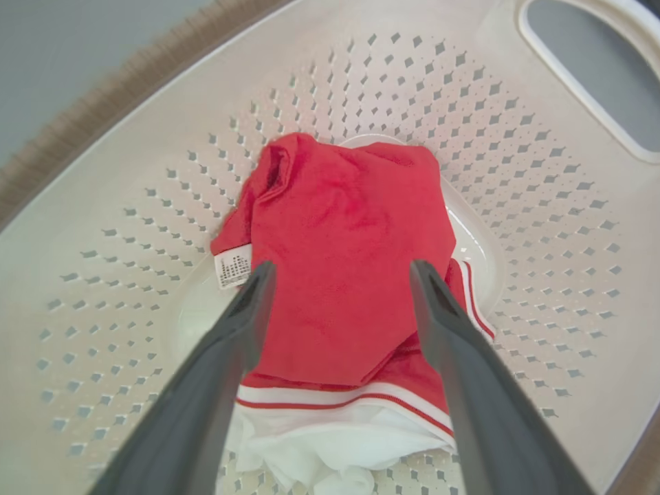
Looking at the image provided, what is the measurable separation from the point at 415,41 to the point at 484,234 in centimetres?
12.2

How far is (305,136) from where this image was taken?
0.635ft

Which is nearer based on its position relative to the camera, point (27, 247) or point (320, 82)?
point (27, 247)

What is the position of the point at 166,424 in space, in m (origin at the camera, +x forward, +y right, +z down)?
(0.060, -0.030, 0.033)

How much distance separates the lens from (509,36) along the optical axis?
140 millimetres

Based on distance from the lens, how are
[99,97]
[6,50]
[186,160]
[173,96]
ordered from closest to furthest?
[99,97], [173,96], [186,160], [6,50]

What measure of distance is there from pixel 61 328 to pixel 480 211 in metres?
0.233

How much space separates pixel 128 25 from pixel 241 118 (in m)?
0.154

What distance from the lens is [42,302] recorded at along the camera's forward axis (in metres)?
0.135

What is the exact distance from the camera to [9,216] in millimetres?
105

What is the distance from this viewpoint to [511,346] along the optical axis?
186 mm

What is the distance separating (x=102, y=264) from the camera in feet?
0.502

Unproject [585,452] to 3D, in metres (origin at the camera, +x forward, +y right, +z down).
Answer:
(0.122, 0.103, 0.082)

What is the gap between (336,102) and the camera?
18.4 centimetres

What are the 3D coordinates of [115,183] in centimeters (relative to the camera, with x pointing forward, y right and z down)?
(13.3, -8.4, -2.5)

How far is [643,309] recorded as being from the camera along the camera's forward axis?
5.43 inches

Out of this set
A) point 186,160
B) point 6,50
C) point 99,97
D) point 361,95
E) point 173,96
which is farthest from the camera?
point 6,50

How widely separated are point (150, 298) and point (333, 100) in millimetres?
152

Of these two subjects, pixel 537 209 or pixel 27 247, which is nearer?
pixel 27 247

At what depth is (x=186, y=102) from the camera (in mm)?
134

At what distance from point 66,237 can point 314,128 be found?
0.132 m

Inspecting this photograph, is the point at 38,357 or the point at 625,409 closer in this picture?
the point at 625,409

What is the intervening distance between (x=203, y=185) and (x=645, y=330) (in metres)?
0.218
